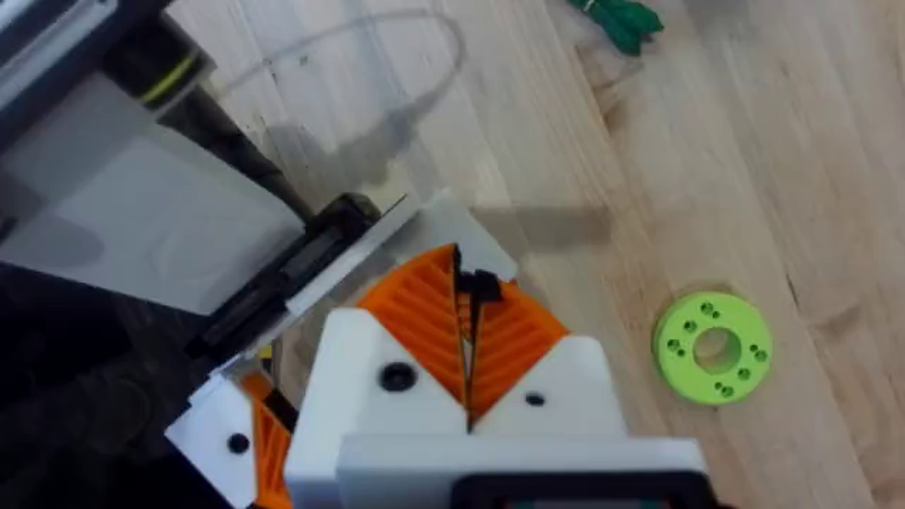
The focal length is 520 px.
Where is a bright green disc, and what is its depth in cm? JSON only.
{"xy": [714, 379], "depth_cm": 40.2}
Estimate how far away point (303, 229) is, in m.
0.22
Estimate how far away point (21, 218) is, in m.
0.14
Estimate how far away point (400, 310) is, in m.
0.17
